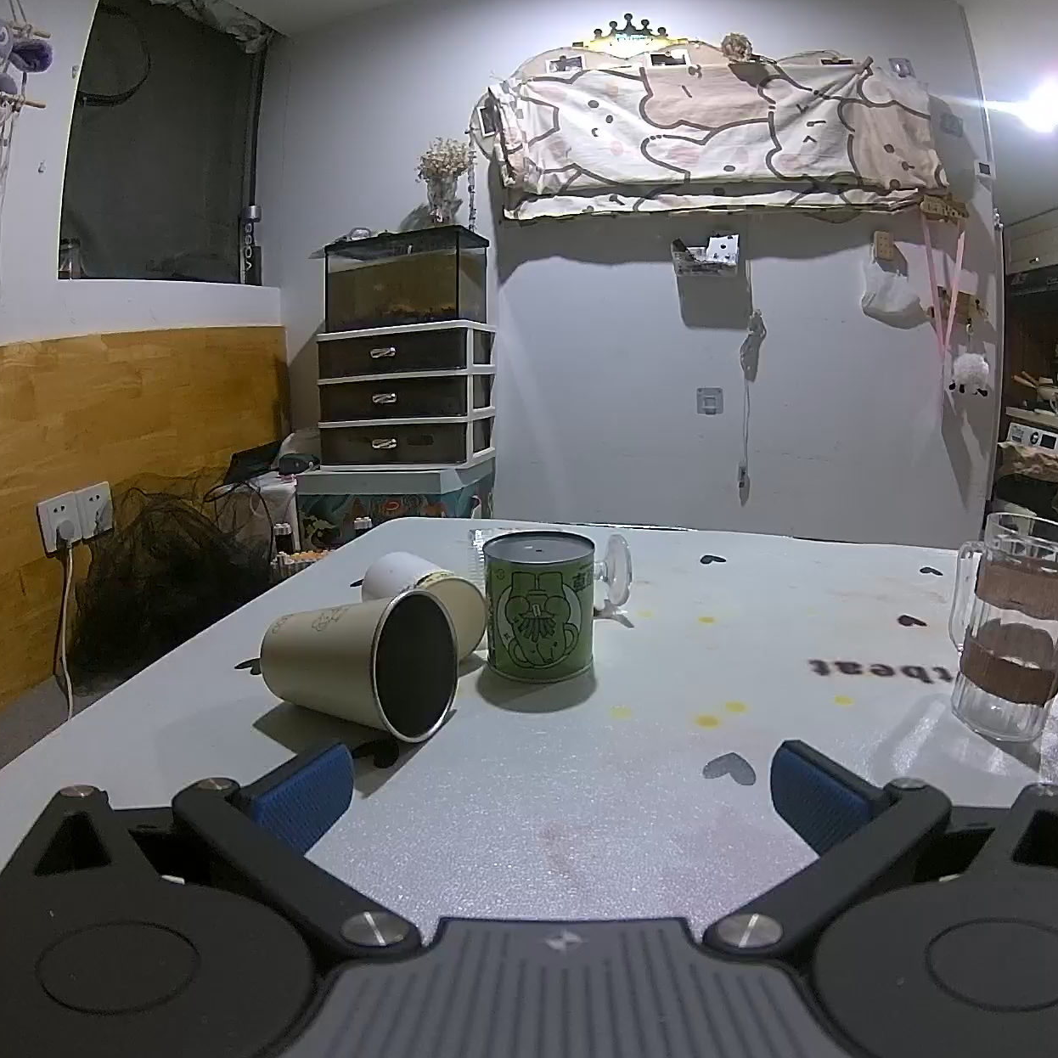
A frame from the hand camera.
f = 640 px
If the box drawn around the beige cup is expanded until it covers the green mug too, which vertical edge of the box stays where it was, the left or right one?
left

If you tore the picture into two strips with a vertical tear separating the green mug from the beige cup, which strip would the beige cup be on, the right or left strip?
left

